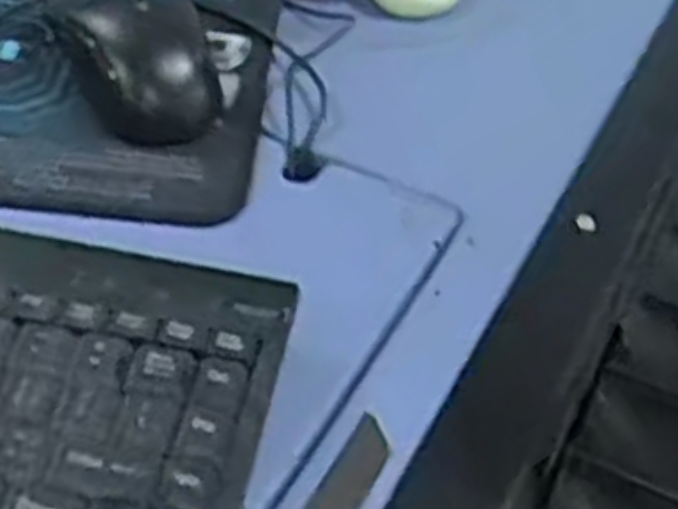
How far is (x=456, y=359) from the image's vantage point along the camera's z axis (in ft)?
1.413

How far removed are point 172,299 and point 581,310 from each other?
0.518 ft

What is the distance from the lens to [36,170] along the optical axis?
484 mm

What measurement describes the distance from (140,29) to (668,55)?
0.262 metres

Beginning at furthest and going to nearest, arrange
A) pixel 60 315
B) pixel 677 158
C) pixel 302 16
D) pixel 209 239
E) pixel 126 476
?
pixel 302 16
pixel 677 158
pixel 209 239
pixel 60 315
pixel 126 476

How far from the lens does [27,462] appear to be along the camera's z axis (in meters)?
0.363

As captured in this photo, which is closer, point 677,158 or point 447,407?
point 447,407

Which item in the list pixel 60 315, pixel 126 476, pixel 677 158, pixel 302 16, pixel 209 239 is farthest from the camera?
pixel 302 16

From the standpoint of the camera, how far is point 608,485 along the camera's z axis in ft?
1.364

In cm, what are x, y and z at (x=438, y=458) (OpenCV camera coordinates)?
(3.3, 6.7, 40.6)

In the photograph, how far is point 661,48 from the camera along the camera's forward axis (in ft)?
1.969

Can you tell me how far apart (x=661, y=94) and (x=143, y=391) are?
1.016 feet

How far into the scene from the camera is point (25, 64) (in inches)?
20.96

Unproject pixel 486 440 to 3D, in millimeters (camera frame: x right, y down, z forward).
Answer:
(49, 62, 412)

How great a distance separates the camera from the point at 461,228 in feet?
1.622

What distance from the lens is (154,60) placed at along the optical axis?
20.05 inches

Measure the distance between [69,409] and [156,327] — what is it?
40mm

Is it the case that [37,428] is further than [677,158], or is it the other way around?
[677,158]

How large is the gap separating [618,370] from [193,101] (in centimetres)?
20.4

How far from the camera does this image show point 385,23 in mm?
643

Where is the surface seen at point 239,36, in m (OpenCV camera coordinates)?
(-0.046, -0.101, 0.563)

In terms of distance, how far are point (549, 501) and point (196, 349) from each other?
128 mm
